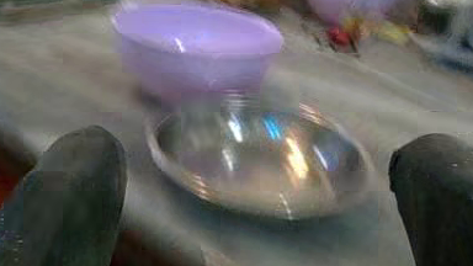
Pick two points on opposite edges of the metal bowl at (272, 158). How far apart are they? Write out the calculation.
True size: about 13.9 cm
Edges: (148, 141), (370, 173)
Apparent size = sqrt((370 - 148)^2 + (173 - 141)^2) = 224 px
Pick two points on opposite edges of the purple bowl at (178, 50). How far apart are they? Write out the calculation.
True size: about 13.1 cm
Edges: (121, 56), (282, 42)
Apparent size = sqrt((282 - 121)^2 + (56 - 42)^2) = 162 px
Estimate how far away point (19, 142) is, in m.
0.355
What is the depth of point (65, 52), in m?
0.502
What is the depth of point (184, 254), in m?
0.272
